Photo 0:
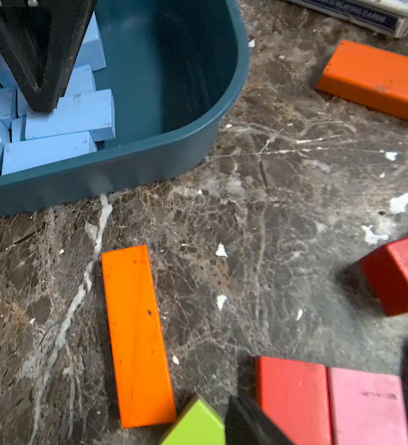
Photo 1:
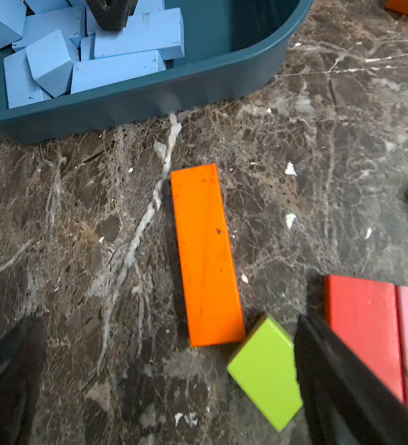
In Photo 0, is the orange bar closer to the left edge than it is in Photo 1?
Yes
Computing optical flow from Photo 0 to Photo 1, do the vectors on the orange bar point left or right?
Right
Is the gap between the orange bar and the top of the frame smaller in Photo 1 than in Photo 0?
Yes
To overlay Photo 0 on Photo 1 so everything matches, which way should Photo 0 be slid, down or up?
Up
